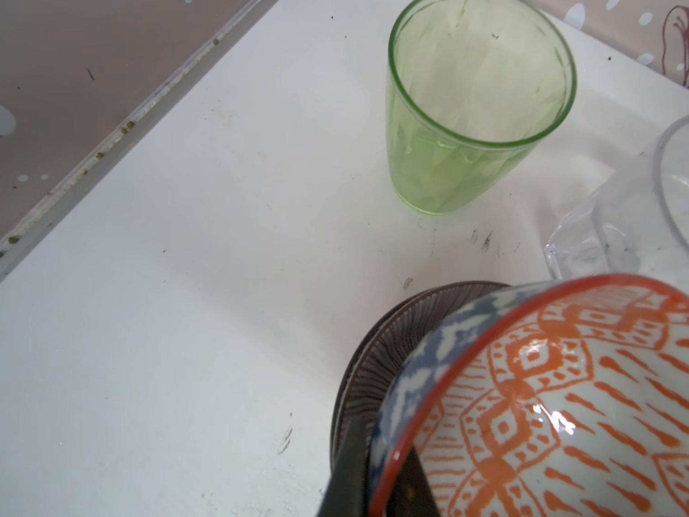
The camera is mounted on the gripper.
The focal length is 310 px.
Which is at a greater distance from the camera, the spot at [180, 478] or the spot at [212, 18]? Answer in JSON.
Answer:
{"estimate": "spot at [212, 18]"}
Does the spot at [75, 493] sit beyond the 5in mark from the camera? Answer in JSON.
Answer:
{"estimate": true}
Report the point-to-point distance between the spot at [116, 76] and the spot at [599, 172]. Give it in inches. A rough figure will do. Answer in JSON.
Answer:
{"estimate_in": 15}
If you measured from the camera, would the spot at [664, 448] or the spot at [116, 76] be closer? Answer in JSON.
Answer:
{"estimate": "spot at [664, 448]"}
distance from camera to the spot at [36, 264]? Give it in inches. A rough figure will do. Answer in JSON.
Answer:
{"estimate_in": 8}
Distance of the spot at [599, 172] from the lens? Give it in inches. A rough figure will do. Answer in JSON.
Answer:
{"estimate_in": 8}
